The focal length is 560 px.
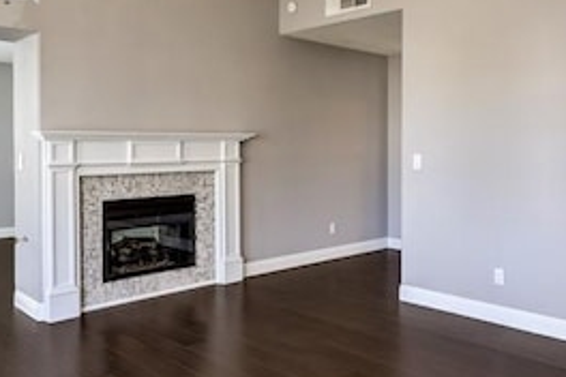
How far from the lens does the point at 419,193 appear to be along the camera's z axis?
4.71m

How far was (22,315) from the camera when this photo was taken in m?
4.81

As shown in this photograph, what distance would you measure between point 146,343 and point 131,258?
1.36 m

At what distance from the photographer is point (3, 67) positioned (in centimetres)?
869

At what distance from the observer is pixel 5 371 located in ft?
12.0

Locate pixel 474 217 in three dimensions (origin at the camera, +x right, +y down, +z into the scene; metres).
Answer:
(1.54, 0.22, 4.33)

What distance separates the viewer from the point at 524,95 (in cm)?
396

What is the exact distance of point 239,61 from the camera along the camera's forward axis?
18.5 feet

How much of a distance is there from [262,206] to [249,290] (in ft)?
3.18

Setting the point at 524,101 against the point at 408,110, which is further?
the point at 408,110

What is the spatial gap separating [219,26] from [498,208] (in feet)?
10.3

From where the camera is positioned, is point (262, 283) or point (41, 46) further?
point (262, 283)

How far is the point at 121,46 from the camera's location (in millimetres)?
4862

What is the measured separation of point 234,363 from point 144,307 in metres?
1.57

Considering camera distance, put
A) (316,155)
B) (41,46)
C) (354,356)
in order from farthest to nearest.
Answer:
(316,155)
(41,46)
(354,356)

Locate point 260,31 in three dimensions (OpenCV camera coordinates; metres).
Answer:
(-0.21, -1.66, 5.76)

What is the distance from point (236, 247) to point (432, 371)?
2.74 metres

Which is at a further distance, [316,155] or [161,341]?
[316,155]

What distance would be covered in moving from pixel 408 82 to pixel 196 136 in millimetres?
2014

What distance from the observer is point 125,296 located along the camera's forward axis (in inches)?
200

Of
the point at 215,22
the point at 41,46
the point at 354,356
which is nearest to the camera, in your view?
the point at 354,356

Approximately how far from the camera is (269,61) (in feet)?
19.3

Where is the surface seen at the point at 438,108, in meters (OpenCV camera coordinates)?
(1.31, -0.68, 4.49)
